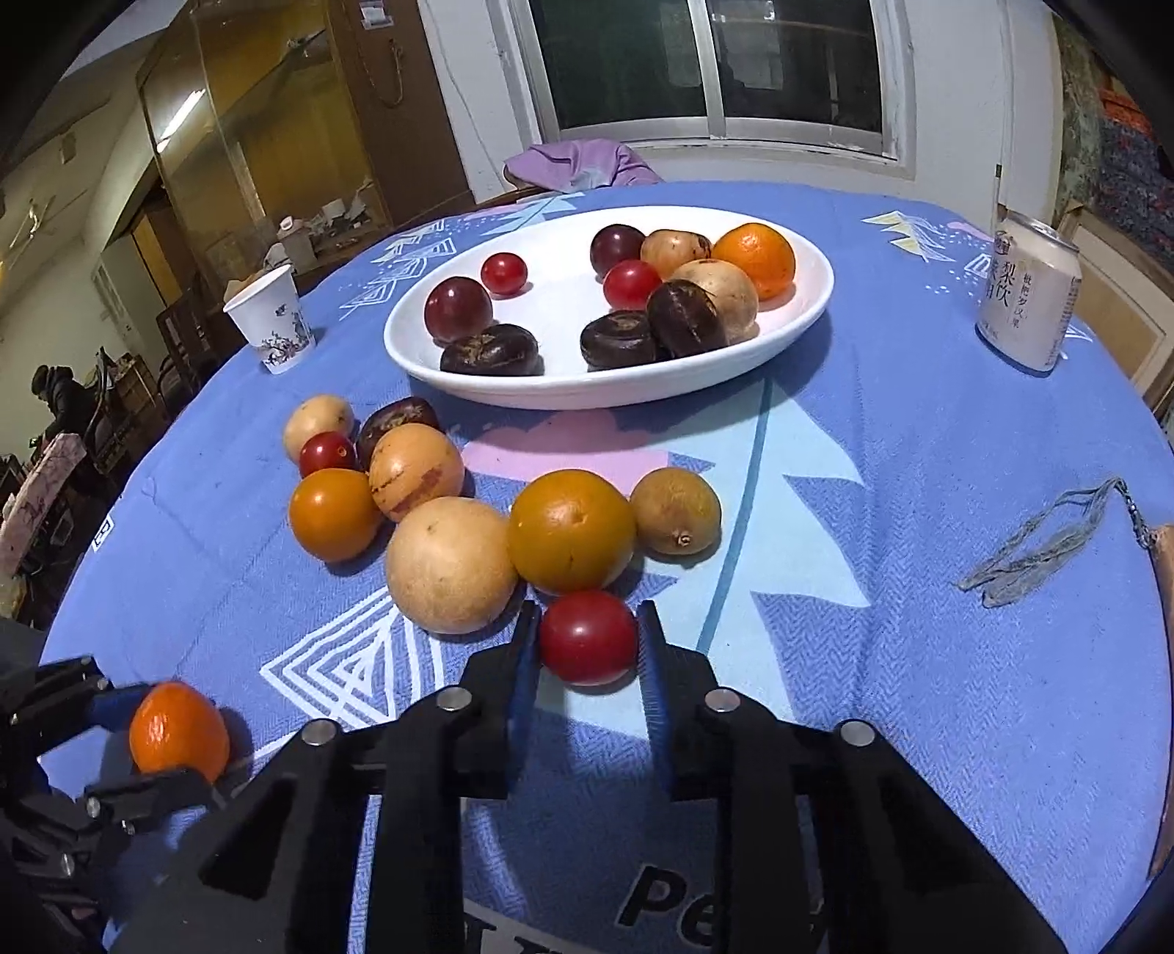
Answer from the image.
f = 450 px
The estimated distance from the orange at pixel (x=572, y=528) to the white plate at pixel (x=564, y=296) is 20.6 cm.
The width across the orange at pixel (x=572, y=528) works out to 3.5 cm.
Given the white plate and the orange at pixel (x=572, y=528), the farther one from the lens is the white plate.
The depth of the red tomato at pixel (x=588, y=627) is 10.9 cm.
